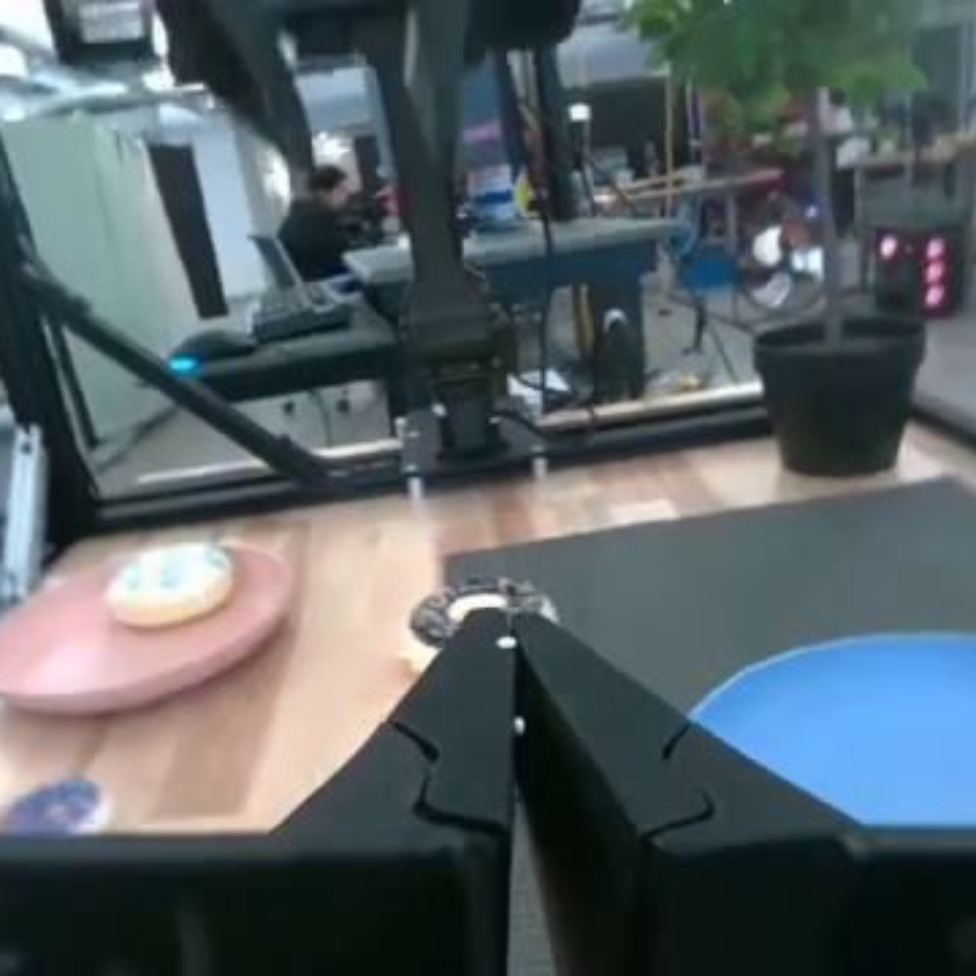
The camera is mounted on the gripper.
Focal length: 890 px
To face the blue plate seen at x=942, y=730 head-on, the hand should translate 19.6 centimetres to the right and 15.4 centimetres down.
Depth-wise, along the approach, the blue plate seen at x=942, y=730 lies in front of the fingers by 19.7 centimetres.
